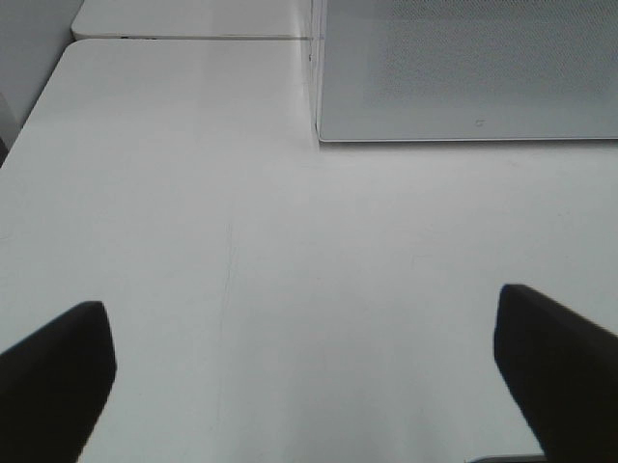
Distance from the fingertips to the white microwave at (463, 78): 41.1 centimeters.
